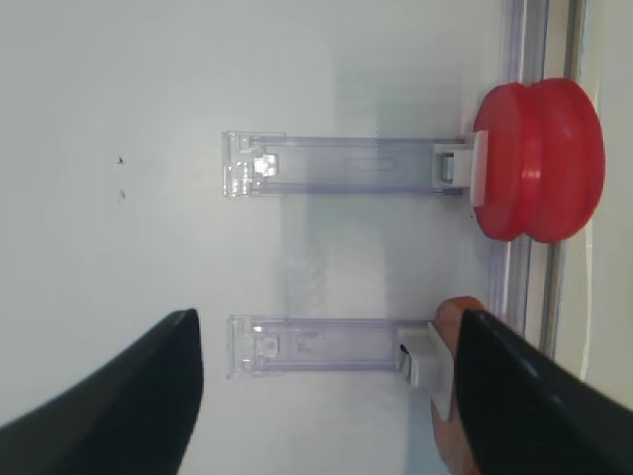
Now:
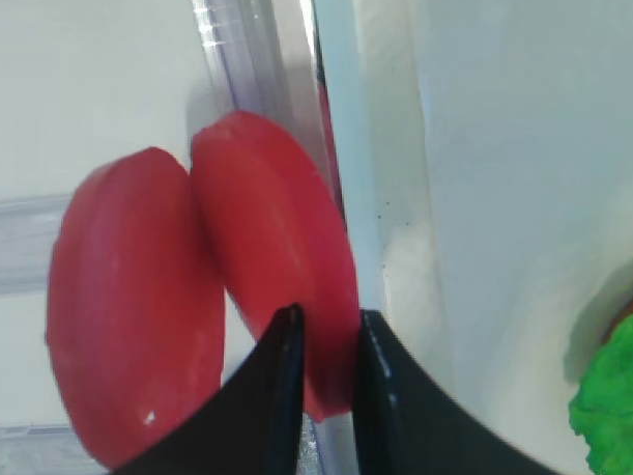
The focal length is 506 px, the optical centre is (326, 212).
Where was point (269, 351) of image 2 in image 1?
on the gripper
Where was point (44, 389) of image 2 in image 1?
[314, 282]
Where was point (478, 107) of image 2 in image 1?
[621, 116]
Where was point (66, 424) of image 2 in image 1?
[317, 317]
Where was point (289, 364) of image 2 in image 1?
on the gripper
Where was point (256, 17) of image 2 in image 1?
[527, 58]
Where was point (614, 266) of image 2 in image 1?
out of view
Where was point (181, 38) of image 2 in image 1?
[488, 63]
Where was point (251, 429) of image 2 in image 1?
on the gripper
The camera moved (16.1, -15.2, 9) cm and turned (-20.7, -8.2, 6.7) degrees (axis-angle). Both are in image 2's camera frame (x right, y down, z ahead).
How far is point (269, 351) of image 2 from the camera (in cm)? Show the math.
Same point in image 1: it moves with the camera, so can't triangulate
Depth ≈ 9.5 cm
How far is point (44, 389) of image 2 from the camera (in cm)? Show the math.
Same point in image 1: (314, 282)
Lens distortion: small
Without the rotation = (314, 282) rotated by (20.7, 8.2, -6.7) degrees = (385, 93)
Parallax in x = 385 - 44 = 341 px
Pixels from centre = 385 - 326 = 59 px
Depth = (focal length · move right - pixels from centre · move ahead) / parallax = (506 · 16.1 - 59 · 9) / 341 = (8146.6 - 531) / 341 = 7615.6 / 341 = 22.3 cm
